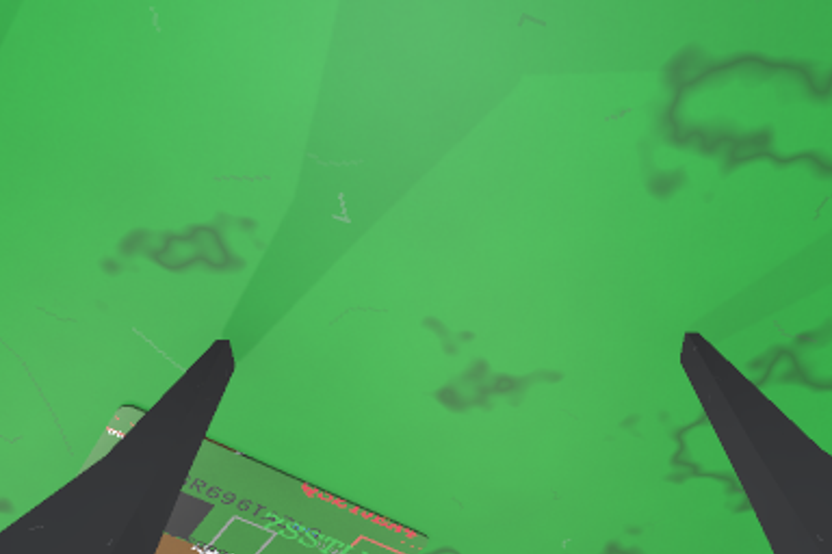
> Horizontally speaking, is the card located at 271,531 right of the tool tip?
no
